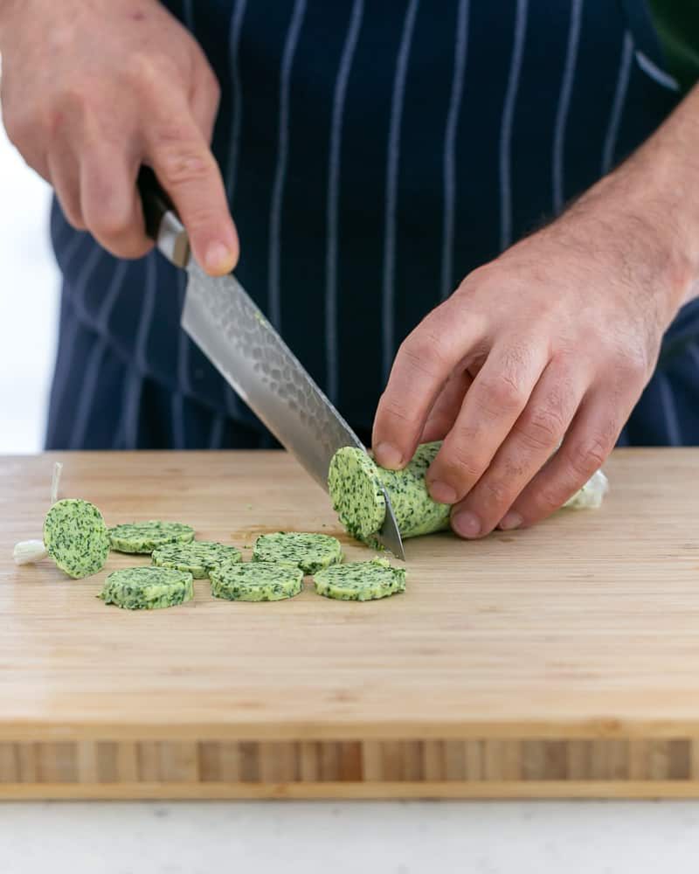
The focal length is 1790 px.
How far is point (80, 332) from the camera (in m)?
1.019
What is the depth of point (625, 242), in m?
0.795
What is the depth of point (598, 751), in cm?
60.3
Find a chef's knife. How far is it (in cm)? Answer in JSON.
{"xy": [253, 356], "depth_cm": 83.4}
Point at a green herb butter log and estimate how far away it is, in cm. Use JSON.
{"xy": [406, 493], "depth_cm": 76.2}
